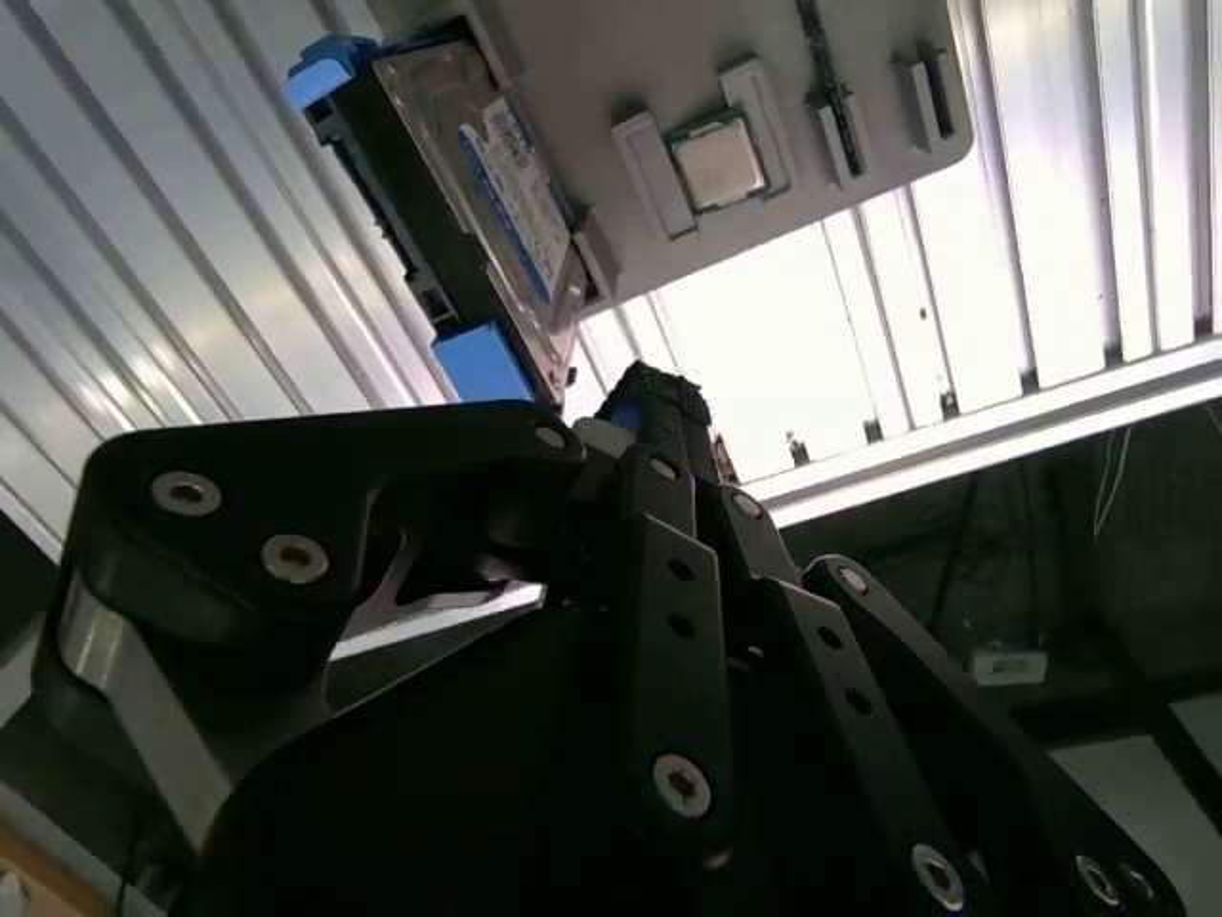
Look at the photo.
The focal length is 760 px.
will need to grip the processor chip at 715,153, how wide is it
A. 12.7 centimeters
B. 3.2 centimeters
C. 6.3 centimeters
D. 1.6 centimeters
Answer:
B.
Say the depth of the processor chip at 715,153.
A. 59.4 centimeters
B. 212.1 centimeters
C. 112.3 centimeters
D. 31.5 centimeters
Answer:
D.
